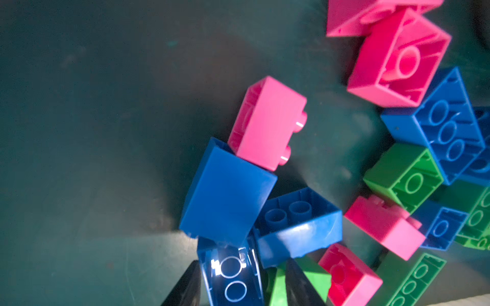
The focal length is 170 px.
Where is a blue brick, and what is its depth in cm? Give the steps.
Pixel: (233, 278)
Edges: (202, 271), (259, 271)
Span in pixels = 259 - 202 = 57 px
True span ~ 3.0 cm
Depth = focal length * true span / span in pixels = 170 * 3.0 / 57 = 8.9 cm
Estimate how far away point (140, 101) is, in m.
0.086
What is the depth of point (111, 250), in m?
0.105
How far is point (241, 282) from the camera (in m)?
0.092
